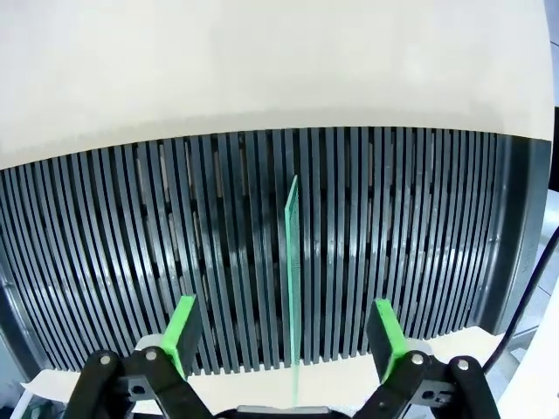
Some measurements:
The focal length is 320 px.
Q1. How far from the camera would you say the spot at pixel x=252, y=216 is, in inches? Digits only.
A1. 7.5

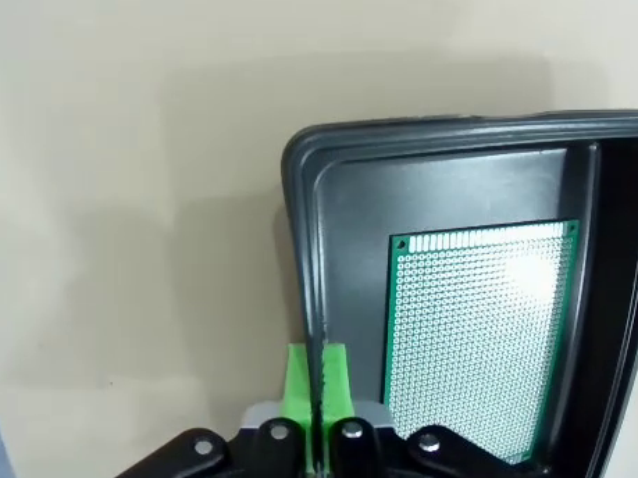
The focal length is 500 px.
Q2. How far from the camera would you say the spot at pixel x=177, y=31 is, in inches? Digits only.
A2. 5.0

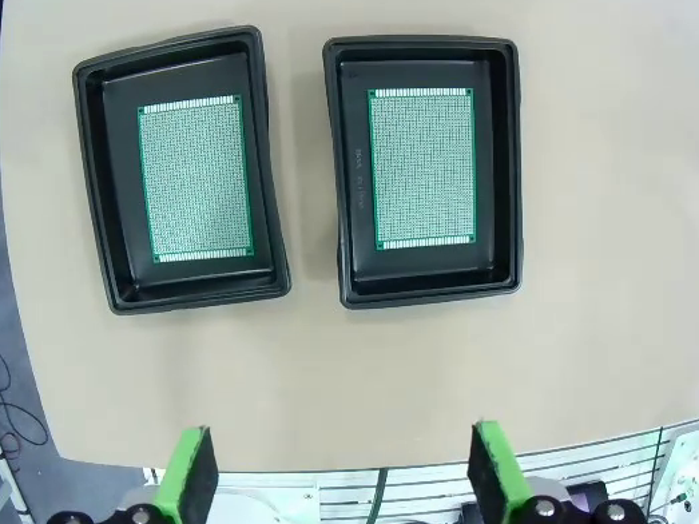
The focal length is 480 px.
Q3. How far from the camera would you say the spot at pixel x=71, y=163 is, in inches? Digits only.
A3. 13.0

